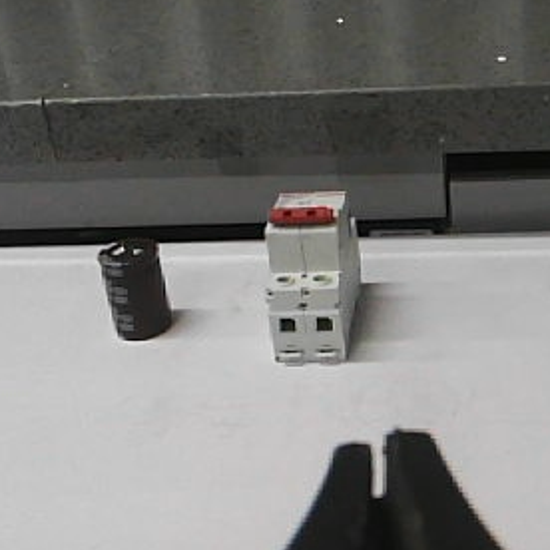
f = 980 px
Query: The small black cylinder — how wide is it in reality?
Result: Around 27 mm
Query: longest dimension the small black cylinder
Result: Around 51 mm
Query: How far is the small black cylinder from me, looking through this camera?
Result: Around 488 mm
